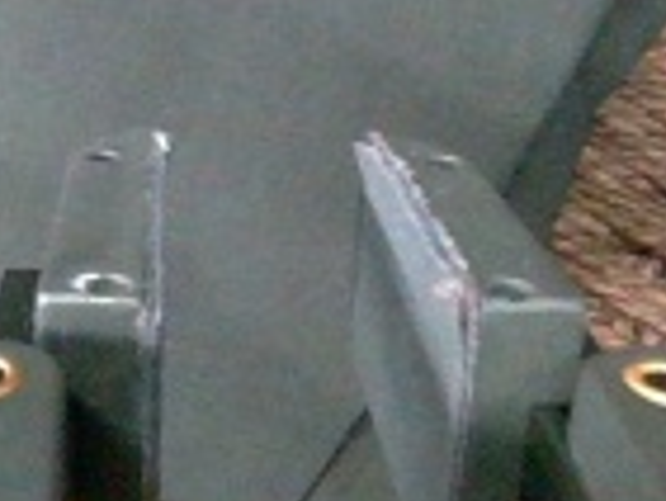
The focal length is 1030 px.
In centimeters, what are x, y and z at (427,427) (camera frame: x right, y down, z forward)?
(0.7, 1.4, 8.4)

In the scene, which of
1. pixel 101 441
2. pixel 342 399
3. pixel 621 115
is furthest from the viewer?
pixel 621 115

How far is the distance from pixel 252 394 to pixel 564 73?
0.070m

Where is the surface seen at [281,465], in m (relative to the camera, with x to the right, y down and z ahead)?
(-0.009, 0.034, 0.169)

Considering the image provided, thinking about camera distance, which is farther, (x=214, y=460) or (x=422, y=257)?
(x=214, y=460)

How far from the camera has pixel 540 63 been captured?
16.3cm

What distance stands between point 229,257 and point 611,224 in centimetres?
7.8

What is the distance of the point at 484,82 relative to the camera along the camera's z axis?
6.49 inches

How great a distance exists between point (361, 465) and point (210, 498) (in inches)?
1.09

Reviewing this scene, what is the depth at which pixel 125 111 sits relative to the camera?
180mm

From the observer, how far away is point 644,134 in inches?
8.21

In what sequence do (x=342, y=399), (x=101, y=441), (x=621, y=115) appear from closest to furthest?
1. (x=101, y=441)
2. (x=342, y=399)
3. (x=621, y=115)

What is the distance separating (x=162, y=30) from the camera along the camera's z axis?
181 millimetres

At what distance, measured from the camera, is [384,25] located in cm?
17.1

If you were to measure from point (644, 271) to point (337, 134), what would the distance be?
7.1 centimetres

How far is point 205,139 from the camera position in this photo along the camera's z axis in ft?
0.578

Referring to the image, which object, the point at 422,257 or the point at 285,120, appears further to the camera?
the point at 285,120

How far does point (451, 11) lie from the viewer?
0.168 meters

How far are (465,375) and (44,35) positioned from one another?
0.134 meters

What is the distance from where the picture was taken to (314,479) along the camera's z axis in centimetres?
16.7

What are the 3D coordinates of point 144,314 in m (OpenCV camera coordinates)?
(-0.014, 0.005, 0.075)

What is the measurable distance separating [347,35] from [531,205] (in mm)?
40

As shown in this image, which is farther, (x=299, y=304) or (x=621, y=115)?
(x=621, y=115)
